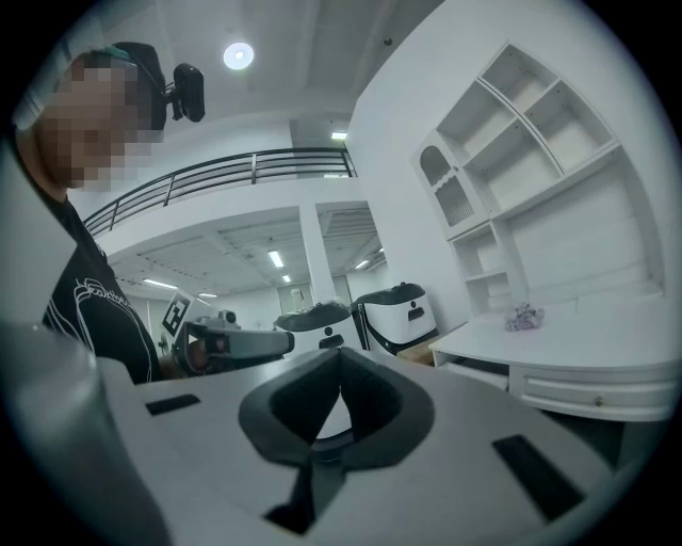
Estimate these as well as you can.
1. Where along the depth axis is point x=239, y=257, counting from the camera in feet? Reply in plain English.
About 10.6 feet.
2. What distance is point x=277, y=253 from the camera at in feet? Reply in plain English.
I'd estimate 10.1 feet.
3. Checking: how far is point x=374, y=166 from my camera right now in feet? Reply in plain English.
The camera is 6.1 feet from point x=374, y=166.
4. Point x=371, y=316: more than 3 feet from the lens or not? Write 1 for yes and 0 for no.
1
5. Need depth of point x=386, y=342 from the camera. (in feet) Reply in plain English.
Close to 3.6 feet.
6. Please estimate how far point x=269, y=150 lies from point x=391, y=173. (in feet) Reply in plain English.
They're about 7.1 feet apart.
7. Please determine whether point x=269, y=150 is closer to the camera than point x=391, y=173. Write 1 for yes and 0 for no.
0
